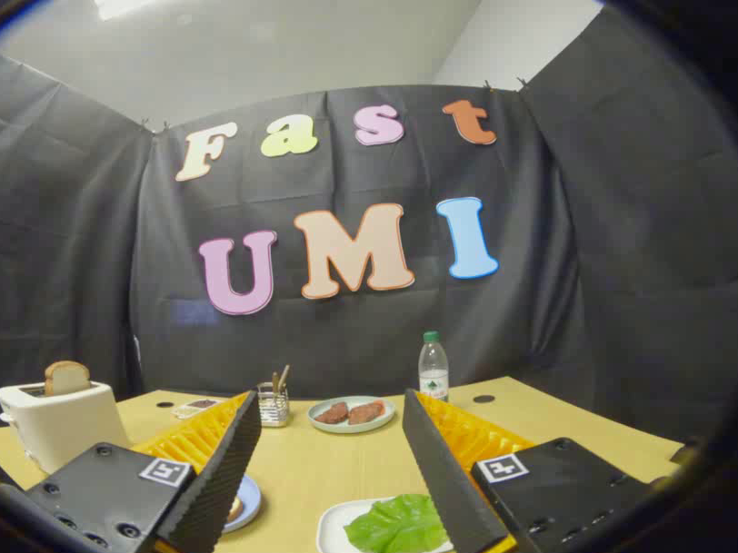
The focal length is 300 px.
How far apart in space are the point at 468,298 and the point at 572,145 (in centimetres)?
83.5

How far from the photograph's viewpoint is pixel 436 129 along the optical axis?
104.9 centimetres

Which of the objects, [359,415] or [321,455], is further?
[359,415]

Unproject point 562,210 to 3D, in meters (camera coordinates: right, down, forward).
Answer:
(0.755, -0.292, 0.952)

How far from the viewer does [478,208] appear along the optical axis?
98.2cm

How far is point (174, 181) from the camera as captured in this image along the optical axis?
1016 mm

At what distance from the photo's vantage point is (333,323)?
0.94 metres

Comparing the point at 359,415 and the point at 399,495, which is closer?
the point at 399,495

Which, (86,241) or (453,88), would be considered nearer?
(86,241)

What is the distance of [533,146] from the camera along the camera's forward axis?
3.239 ft

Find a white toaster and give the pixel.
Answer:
[63, 427]

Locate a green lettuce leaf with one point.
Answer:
[396, 525]

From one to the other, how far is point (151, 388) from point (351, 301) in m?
0.87

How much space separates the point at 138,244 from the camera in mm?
932

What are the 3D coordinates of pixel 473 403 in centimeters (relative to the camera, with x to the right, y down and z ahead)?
(26.0, 34.9, 63.1)

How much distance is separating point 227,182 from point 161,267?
0.46 meters

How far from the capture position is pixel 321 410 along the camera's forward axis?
2.206ft

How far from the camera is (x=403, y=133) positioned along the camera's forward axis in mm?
1048

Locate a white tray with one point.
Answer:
[333,536]

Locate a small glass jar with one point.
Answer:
(272, 403)

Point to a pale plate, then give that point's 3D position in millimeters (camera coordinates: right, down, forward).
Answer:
(351, 416), at (-34, 371, 620)

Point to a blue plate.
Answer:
(248, 501)

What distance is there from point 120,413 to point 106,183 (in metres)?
0.99
